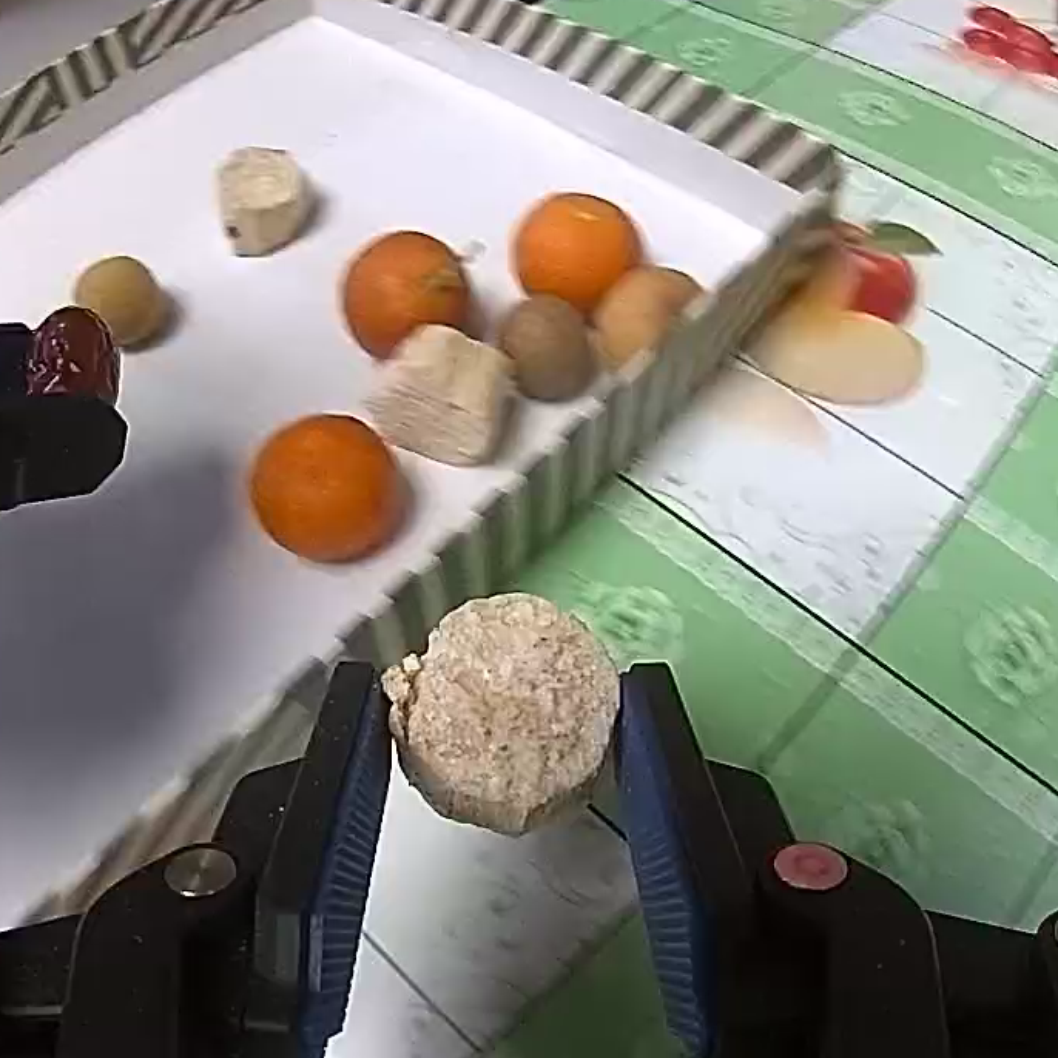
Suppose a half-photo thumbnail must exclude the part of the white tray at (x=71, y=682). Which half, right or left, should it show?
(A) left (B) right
B
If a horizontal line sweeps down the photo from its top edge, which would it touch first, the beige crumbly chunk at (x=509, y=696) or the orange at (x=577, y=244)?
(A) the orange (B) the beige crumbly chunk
A
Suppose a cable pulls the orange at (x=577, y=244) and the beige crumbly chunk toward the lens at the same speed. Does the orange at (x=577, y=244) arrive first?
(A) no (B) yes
A
